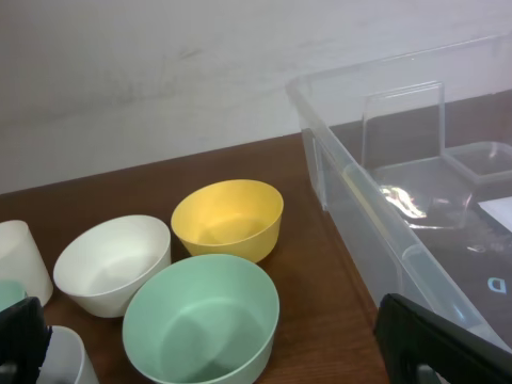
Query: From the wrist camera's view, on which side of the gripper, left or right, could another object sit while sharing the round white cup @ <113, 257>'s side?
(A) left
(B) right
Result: A
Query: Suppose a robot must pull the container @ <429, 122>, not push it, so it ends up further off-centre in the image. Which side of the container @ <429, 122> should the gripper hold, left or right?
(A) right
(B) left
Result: A
